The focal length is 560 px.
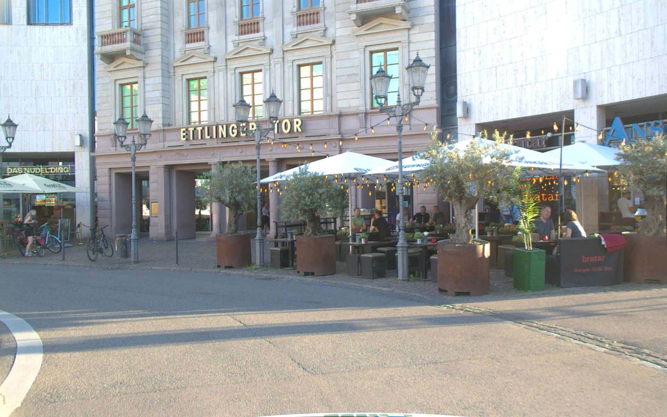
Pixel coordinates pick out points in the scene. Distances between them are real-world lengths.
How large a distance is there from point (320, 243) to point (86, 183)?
1902 centimetres

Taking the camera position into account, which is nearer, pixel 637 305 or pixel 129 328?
pixel 129 328

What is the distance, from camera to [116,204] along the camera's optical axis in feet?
89.3

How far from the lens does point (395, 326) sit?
7155 millimetres

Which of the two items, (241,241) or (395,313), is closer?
(395,313)

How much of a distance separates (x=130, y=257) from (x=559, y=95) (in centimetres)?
1492

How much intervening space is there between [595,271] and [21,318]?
9.75 metres

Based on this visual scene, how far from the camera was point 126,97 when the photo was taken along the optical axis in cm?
2730

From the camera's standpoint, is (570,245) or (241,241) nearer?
(570,245)

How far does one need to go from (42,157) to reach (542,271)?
28903 mm

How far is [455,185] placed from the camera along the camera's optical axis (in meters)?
9.93

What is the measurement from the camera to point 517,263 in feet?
34.4

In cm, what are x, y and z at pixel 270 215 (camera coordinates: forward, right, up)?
(2716, -334, -49)

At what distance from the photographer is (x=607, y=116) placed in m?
17.1

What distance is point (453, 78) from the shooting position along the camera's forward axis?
71.8ft

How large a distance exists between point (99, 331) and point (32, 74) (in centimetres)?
2526

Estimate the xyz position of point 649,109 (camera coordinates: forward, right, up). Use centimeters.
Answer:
(1810, 1002, 294)

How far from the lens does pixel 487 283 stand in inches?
397

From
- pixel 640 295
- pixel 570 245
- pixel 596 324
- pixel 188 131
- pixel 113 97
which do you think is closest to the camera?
pixel 596 324

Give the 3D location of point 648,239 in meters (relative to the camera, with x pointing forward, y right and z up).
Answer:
(10.69, 5.90, -0.63)

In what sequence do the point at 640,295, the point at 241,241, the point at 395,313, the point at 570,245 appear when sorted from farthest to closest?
the point at 241,241 > the point at 570,245 > the point at 640,295 > the point at 395,313

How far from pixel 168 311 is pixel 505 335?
16.0 ft

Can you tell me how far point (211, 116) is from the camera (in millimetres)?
25365
